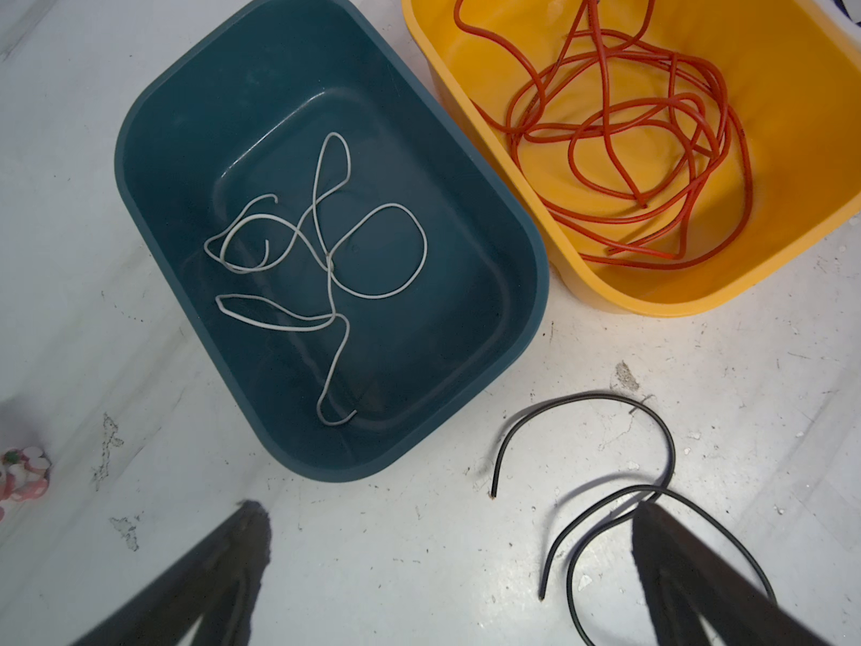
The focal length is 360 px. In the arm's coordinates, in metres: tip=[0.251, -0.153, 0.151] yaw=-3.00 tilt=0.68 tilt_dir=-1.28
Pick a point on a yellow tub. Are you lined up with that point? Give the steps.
Yellow tub: at (809, 97)
Going straight down, the gripper lands at: (476, 453)
Error right in the image ~ 0.179 m
Error up in the image ~ 0.172 m
Image right, in the arm's axes = (cos(yaw), sin(yaw)) = (cos(-3.00), sin(-3.00)) = (-0.990, -0.141)
Image up, in the arm's axes = (-sin(yaw), cos(yaw)) = (0.141, -0.990)
Move = error right * image right + error up * image up = 0.179 * (-0.990, -0.141) + 0.172 * (0.141, -0.990) = (-0.153, -0.196) m
Target = tip + move = (0.251, -0.153) + (-0.153, -0.196) = (0.098, -0.349) m
Length of the move = sqrt((-0.153)**2 + (-0.196)**2) = 0.249 m
Lined up (within 0.02 m)? 0.249 >= 0.02, so no
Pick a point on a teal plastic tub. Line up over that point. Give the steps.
Teal plastic tub: at (296, 72)
Going straight down, the gripper lands at: (476, 453)
Error right in the image ~ -0.114 m
Error up in the image ~ 0.233 m
Image right, in the arm's axes = (cos(yaw), sin(yaw)) = (cos(-3.00), sin(-3.00)) = (-0.990, -0.141)
Image up, in the arm's axes = (-sin(yaw), cos(yaw)) = (0.141, -0.990)
Move = error right * image right + error up * image up = -0.114 * (-0.990, -0.141) + 0.233 * (0.141, -0.990) = (0.146, -0.215) m
Target = tip + move = (0.251, -0.153) + (0.146, -0.215) = (0.397, -0.368) m
Length of the move = sqrt(0.146**2 + (-0.215)**2) = 0.260 m
Already lined up (within 0.02 m)? 0.260 >= 0.02, so no
